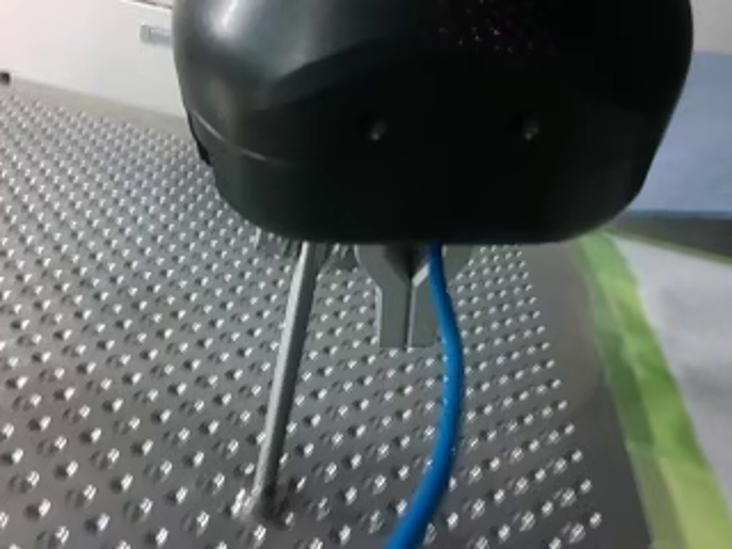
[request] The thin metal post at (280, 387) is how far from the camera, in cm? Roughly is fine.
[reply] Its depth is about 23 centimetres.
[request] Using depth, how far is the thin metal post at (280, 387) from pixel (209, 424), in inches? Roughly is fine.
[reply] It's about 3 inches.
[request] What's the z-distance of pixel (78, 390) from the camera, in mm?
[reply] It's 285 millimetres away.
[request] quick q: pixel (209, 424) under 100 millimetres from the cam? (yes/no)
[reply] no
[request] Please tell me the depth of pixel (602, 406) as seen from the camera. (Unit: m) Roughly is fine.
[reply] Roughly 0.36 metres from the viewpoint.
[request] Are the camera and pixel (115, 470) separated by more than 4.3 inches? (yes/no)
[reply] yes
